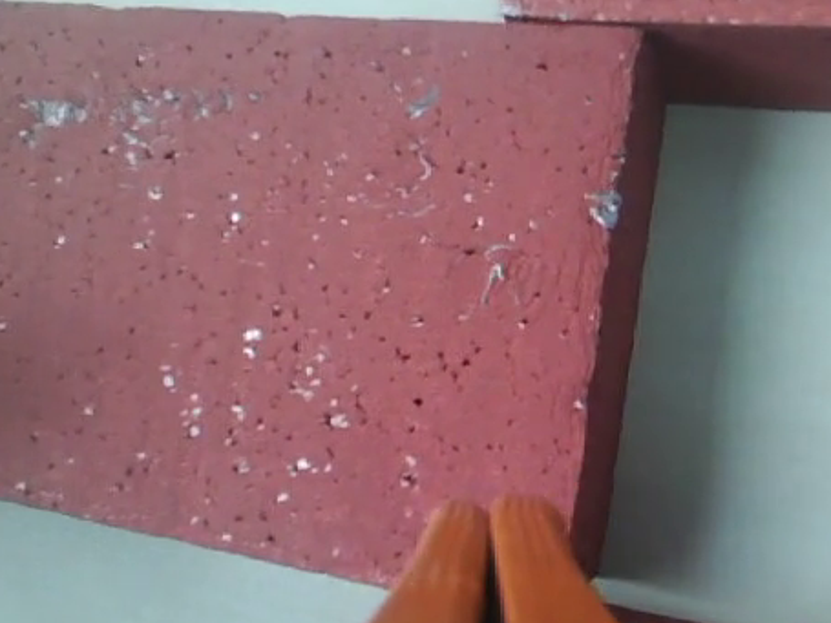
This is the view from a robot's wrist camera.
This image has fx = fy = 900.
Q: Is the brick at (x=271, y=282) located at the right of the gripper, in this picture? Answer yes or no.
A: no
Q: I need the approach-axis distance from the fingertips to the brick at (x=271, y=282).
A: about 0.090 m
